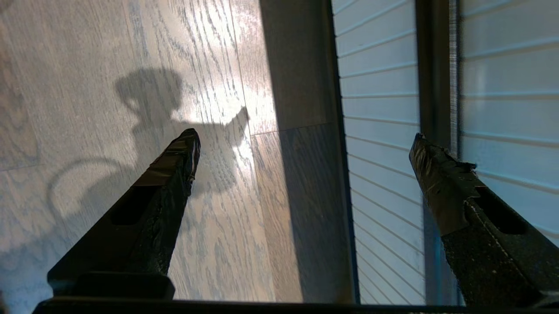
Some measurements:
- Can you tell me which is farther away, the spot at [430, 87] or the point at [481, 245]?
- the spot at [430, 87]
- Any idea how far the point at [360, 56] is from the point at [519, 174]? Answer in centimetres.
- roughly 16.4 cm
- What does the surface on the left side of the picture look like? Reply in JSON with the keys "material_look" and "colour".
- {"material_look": "wood-grain planks", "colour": "greyish brown"}
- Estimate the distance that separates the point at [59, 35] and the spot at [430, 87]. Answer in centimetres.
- roughly 39.6 cm
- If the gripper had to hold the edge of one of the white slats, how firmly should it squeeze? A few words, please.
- Gently, to avoid bending it
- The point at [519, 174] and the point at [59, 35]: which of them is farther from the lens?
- the point at [59, 35]
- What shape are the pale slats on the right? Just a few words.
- Long, flat strips
